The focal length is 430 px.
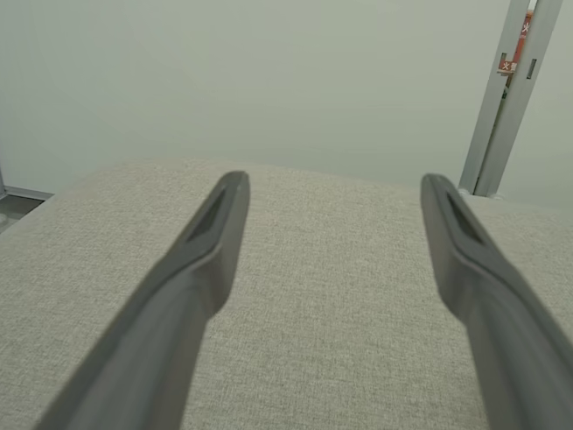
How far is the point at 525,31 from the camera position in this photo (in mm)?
647

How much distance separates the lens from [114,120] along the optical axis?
0.86 metres

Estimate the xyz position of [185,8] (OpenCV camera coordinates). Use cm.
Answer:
(-17.4, -36.0, 72.1)

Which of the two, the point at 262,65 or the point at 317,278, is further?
the point at 262,65

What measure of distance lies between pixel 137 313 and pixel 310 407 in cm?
20.3

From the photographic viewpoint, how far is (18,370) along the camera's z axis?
0.27 m

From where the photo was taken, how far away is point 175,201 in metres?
0.43

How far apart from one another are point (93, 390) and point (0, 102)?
3.357 ft

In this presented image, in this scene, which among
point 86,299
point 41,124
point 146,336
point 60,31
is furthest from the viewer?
point 41,124

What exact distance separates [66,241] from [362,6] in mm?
562

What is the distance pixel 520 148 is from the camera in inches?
29.31

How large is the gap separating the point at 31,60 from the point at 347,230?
2.494 ft

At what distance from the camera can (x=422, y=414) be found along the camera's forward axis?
248 millimetres

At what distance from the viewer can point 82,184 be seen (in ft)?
1.56

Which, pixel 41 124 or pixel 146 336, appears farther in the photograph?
pixel 41 124

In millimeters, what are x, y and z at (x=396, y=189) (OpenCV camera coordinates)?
(131, -31, 495)

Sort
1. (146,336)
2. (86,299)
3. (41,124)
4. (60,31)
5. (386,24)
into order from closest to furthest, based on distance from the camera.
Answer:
(146,336) < (86,299) < (386,24) < (60,31) < (41,124)

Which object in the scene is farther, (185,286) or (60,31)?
(60,31)

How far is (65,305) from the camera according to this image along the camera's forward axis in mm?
307

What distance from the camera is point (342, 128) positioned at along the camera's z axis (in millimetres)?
782

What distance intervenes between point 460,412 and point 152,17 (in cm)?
75.4

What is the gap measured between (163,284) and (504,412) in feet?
0.19

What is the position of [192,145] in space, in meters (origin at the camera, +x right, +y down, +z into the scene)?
(-0.185, -0.140, 0.857)
